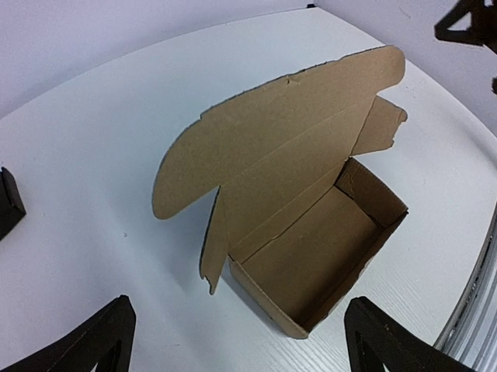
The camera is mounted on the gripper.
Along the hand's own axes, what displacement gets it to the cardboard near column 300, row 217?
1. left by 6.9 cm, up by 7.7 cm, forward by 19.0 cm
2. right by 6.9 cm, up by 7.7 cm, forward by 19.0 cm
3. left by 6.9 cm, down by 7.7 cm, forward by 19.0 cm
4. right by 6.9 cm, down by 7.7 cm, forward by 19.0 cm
4.
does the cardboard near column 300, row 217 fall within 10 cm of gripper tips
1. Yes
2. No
2.
